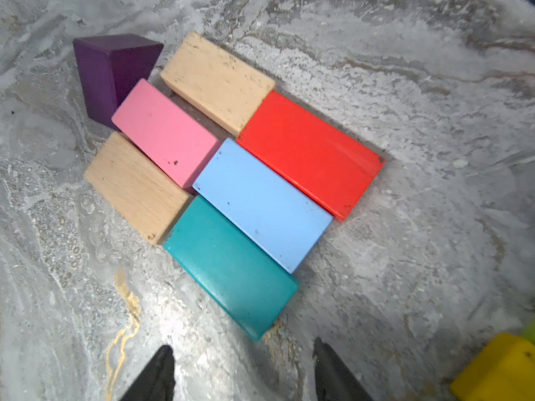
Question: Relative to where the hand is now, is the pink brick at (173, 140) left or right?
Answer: I'd say left.

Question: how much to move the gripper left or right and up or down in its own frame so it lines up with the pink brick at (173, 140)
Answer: Move the gripper 3.7 cm left and 5.6 cm up.

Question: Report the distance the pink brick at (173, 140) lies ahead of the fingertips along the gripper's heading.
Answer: Close to 7.2 cm.

